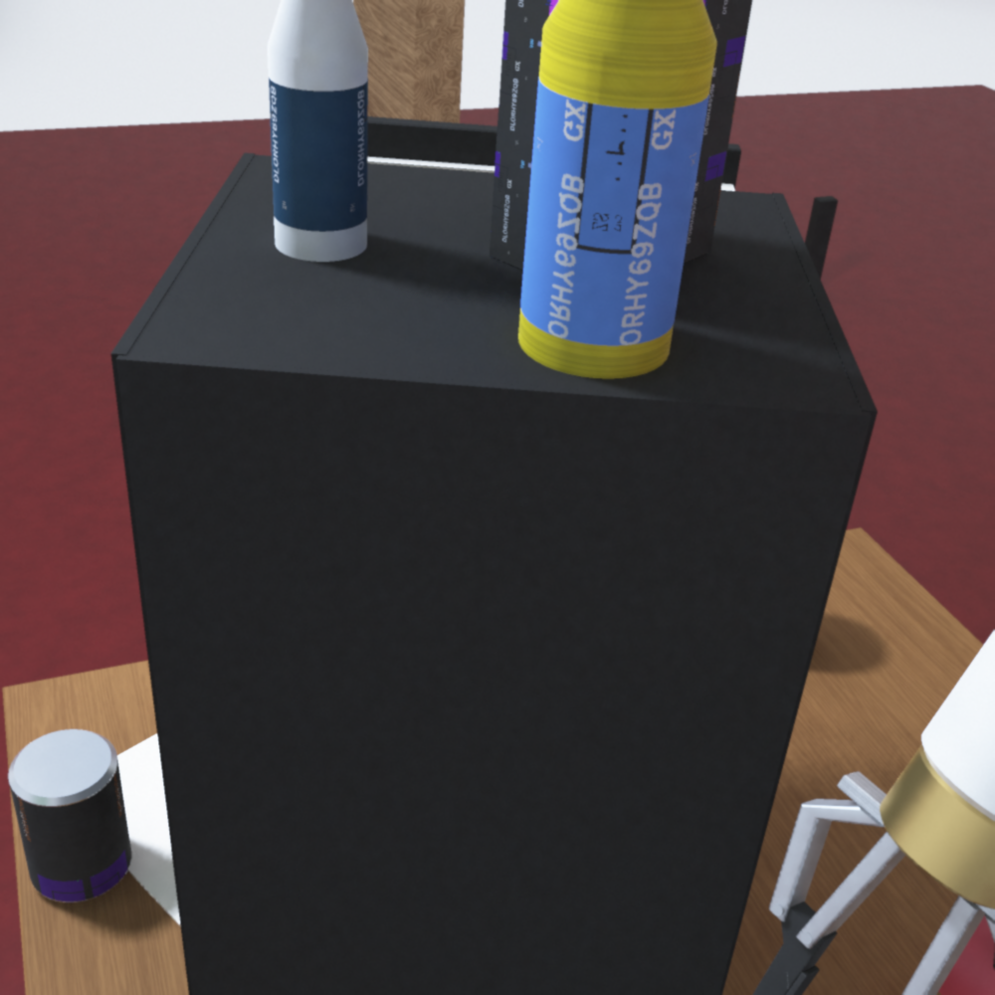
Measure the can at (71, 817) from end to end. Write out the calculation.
Actual size ≈ 12.6 cm
Edge pixels: (57, 731), (85, 900)
Size in the image = √((85 − 57)² + (900 − 731)²) = 171 px
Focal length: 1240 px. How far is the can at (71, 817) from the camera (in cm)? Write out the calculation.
Depth = focal length × actual size ÷ size in the image = 1240 × 12.6 ÷ 171 = 91.4 cm
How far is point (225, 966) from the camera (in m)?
0.709
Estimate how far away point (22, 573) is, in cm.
253.1
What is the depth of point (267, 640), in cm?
57.3
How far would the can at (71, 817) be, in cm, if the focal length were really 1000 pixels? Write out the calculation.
Depth = focal length × actual size ÷ size in the image = 1000 × 12.6 ÷ 171 = 73.7 cm
